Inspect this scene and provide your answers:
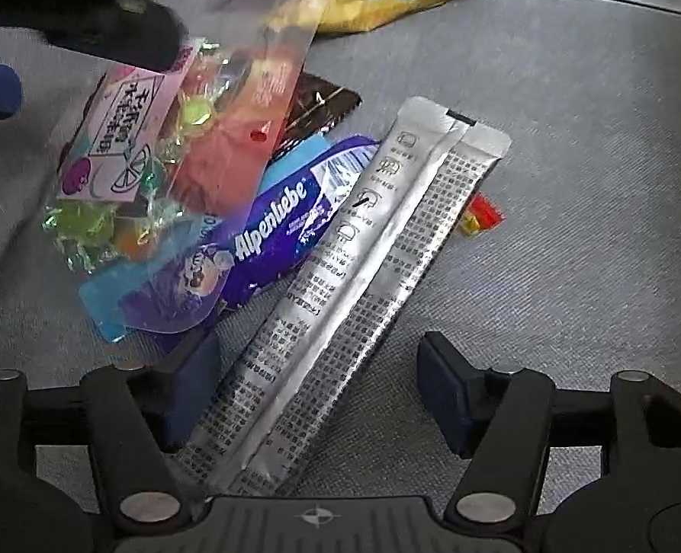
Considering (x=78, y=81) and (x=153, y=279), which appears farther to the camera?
(x=78, y=81)

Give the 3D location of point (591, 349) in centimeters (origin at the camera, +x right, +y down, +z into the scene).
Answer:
(8.1, 2.5, 17.1)

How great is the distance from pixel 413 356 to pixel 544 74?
14.9 cm

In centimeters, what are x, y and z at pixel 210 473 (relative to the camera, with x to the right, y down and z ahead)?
(-3.8, 6.0, 16.1)

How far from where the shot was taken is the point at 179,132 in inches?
7.82

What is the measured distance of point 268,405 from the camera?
168 mm

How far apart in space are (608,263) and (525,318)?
39 mm

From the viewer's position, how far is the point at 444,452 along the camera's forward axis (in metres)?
0.16

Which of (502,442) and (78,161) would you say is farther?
(78,161)

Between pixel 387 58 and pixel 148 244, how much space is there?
0.476ft

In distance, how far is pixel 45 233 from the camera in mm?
222

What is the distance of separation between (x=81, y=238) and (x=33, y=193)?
5.7cm

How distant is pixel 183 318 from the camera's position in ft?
0.58

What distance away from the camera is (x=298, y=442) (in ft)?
0.53

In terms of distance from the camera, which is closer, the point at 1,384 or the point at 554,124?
the point at 1,384

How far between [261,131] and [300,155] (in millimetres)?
17

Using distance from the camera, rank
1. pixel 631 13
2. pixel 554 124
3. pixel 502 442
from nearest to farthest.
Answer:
pixel 502 442
pixel 554 124
pixel 631 13

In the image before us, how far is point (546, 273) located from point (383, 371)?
0.07m

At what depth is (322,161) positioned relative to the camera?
194 millimetres

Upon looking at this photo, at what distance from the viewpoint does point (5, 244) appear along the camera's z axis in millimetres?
210

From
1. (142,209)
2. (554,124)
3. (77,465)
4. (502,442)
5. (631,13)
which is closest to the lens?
(502,442)

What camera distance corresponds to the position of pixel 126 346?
190 millimetres

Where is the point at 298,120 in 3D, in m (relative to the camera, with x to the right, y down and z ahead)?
(-0.017, -0.062, 0.222)
